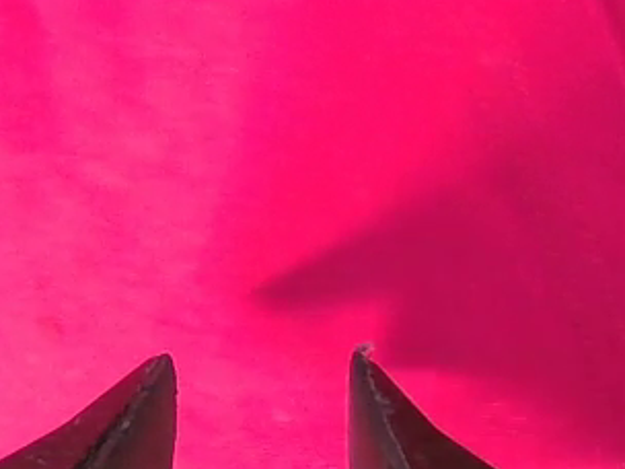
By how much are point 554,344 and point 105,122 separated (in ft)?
0.314

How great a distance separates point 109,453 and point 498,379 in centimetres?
8.9

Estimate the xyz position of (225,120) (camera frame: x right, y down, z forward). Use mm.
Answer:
(-16, -21, 150)

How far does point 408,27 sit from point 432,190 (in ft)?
0.095

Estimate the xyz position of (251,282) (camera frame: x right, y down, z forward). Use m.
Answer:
(-0.013, 0.010, 0.165)

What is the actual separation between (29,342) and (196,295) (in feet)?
0.156

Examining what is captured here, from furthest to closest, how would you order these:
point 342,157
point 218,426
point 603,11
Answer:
point 218,426, point 342,157, point 603,11

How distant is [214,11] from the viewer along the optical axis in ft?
0.463

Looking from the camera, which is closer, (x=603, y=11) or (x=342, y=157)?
(x=603, y=11)

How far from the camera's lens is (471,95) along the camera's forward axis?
13.8cm

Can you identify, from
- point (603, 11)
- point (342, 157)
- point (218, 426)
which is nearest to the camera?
point (603, 11)

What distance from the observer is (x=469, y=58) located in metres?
0.135

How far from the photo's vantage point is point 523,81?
0.134 meters

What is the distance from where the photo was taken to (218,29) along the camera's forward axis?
143 mm

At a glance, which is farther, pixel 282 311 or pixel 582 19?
pixel 282 311

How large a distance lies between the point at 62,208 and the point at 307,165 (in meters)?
0.054

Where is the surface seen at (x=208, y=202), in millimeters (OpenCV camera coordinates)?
(-21, -6, 159)

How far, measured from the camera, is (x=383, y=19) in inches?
5.34

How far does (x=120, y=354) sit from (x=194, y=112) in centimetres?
6.2

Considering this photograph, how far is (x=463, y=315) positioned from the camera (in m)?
0.156

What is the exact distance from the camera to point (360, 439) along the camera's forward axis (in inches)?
4.84

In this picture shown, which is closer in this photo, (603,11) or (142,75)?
(603,11)

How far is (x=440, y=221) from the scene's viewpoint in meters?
0.149
